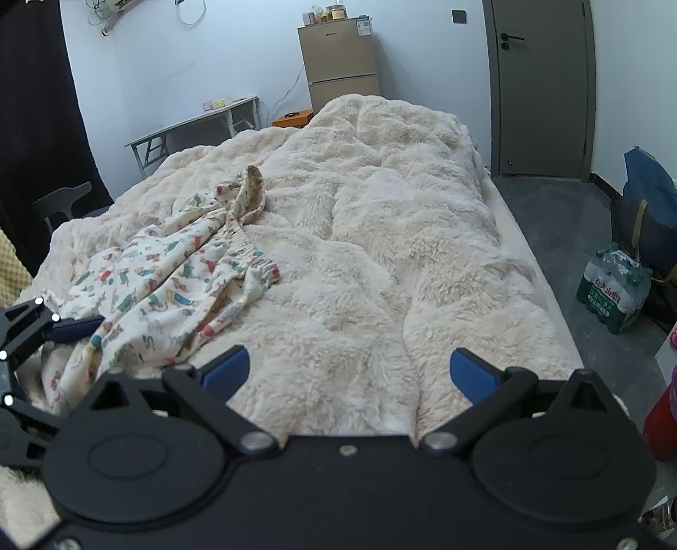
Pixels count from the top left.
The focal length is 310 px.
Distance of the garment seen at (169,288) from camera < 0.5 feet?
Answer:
nope
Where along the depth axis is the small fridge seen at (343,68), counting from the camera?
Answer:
roughly 4.6 feet
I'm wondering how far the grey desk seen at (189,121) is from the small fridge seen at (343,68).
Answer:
roughly 3.4 feet
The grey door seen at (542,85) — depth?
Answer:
roughly 5.0 feet
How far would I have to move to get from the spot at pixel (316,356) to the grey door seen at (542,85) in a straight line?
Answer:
roughly 7.5 feet
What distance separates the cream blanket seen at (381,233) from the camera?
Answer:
roughly 1.3 feet
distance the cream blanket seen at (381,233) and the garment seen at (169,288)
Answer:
roughly 0.8 feet
